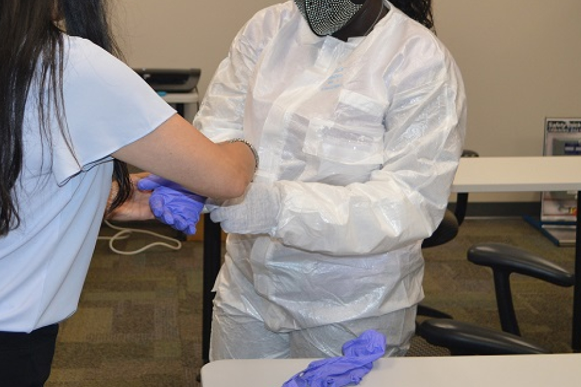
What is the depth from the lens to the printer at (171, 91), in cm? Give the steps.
Edges: (134, 71), (201, 71)
Actual size across the view ≈ 32.8 cm
Apparent size = 201 - 134 = 67 px
Focal length ≈ 900 px
Depth = focal length × actual size / apparent size = 900 × 32.8 / 67 = 440.6 cm
